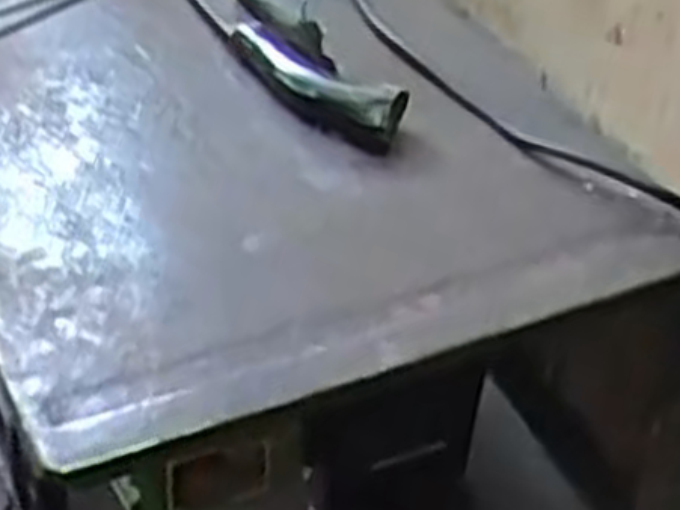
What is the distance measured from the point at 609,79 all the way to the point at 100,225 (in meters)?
0.259

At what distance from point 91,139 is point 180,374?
0.552ft

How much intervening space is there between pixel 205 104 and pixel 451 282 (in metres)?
0.182

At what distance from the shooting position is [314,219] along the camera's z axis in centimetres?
55.1

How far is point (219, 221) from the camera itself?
541 millimetres

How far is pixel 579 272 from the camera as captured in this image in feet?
1.747

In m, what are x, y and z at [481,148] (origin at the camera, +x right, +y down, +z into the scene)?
(0.070, -0.053, 0.600)

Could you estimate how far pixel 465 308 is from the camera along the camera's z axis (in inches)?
20.07

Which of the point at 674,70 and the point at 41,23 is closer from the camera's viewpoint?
the point at 674,70

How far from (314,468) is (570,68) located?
266 millimetres

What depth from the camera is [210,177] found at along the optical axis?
0.571 meters

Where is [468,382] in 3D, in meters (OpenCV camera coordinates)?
(0.071, 0.071, 0.679)

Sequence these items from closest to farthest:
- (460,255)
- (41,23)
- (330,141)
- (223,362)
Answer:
1. (223,362)
2. (460,255)
3. (330,141)
4. (41,23)

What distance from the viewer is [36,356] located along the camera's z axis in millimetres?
472

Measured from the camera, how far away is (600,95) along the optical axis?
2.011 ft

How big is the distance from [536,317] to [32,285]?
0.214 metres

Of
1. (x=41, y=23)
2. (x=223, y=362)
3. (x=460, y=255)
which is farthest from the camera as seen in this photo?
(x=41, y=23)

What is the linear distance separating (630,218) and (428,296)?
113 millimetres

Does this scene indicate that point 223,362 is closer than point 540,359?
Yes

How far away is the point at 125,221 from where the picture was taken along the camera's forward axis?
542mm

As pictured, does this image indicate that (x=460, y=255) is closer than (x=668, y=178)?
Yes

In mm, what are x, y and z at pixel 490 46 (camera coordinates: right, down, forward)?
(81, -112, 649)

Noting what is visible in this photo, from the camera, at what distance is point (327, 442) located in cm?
69.2
